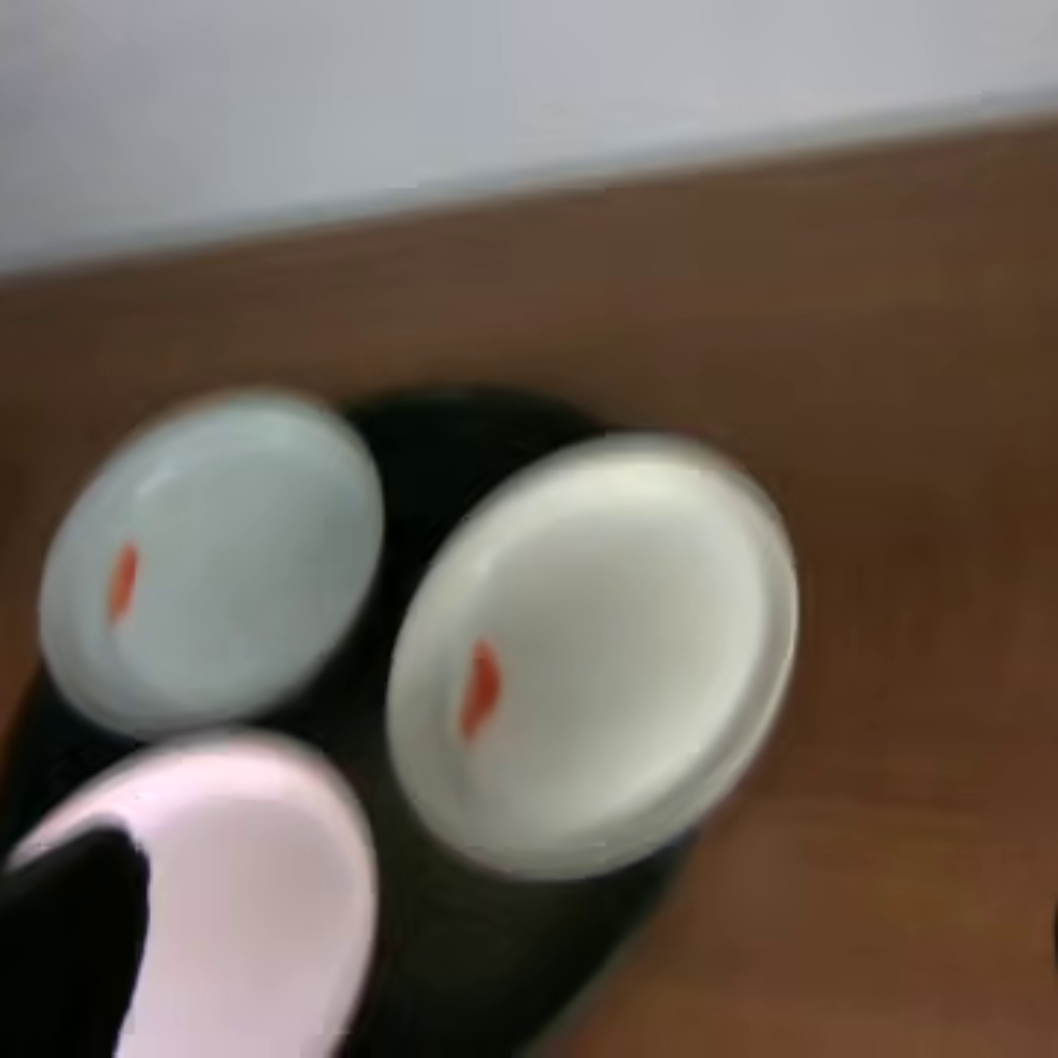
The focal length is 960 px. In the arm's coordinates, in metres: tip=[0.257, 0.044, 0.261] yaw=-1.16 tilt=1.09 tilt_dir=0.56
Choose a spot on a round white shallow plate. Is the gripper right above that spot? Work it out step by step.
Round white shallow plate: pixel (595, 645)
Going straight down, the gripper lands: below the image
Offset right in the image ≈ -0.077 m
Offset up in the image ≈ 0.182 m
Image right, in the arm's axes = (cos(yaw), sin(yaw)) = (cos(-1.16), sin(-1.16)) = (0.399, -0.917)
Image up, in the arm's axes = (-sin(yaw), cos(yaw)) = (0.917, 0.399)
Move = offset right × image right + offset up × image up = -0.077 × (0.399, -0.917) + 0.182 × (0.917, 0.399) = (0.136, 0.143) m
New position = tip + move = (0.257, 0.044) + (0.136, 0.143) = (0.393, 0.187) m
Distance to move = √(0.136² + 0.143²) = 0.197 m
Lined up (within 0.02 m)? 0.197 ≥ 0.02, so no
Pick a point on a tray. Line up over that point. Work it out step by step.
Tray: pixel (498, 944)
Going straight down, the gripper lands: below the image
Offset right in the image ≈ -0.118 m
Offset up in the image ≈ 0.061 m
Image right, in the arm's axes = (cos(yaw), sin(yaw)) = (cos(-1.16), sin(-1.16)) = (0.399, -0.917)
Image up, in the arm's axes = (-sin(yaw), cos(yaw)) = (0.917, 0.399)
Move = offset right × image right + offset up × image up = -0.118 × (0.399, -0.917) + 0.061 × (0.917, 0.399) = (0.009, 0.133) m
New position = tip + move = (0.257, 0.044) + (0.009, 0.133) = (0.266, 0.177) m
Distance to move = √(0.009² + 0.133²) = 0.133 m
Lined up to begin with (within 0.02 m)? 0.133 ≥ 0.02, so no
